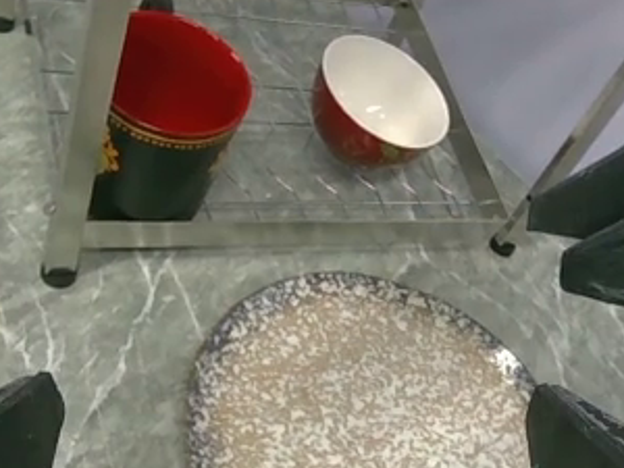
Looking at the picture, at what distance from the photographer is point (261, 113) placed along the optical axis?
69.9 cm

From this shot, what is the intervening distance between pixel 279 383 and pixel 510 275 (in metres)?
0.265

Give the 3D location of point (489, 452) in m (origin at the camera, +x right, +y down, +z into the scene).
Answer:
(0.125, 0.153, 0.558)

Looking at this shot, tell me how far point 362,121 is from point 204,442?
274mm

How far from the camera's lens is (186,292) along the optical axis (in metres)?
0.574

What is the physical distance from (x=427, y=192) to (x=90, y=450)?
0.366 meters

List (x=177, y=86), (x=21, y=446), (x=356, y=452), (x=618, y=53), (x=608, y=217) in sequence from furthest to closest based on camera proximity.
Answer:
(x=618, y=53)
(x=177, y=86)
(x=356, y=452)
(x=608, y=217)
(x=21, y=446)

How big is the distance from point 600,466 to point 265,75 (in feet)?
2.141

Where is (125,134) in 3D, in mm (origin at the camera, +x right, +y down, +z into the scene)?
(-109, -58, 485)

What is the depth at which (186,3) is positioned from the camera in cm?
75.8

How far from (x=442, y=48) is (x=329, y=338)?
41.7 centimetres

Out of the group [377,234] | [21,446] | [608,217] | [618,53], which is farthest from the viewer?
[618,53]

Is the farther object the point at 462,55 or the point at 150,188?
the point at 462,55

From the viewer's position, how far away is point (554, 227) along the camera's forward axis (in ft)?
1.060

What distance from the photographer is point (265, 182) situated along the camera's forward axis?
652 mm

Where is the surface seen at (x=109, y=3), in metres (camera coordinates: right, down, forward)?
(-0.097, -0.110, 0.403)

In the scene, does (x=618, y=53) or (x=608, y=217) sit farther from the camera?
(x=618, y=53)

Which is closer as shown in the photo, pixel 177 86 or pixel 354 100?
pixel 177 86

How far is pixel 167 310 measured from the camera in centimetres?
55.7

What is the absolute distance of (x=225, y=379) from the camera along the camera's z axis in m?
0.523

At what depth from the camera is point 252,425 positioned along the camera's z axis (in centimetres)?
51.0

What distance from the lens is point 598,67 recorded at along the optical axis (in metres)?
0.767

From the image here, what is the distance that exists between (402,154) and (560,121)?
25.1 centimetres
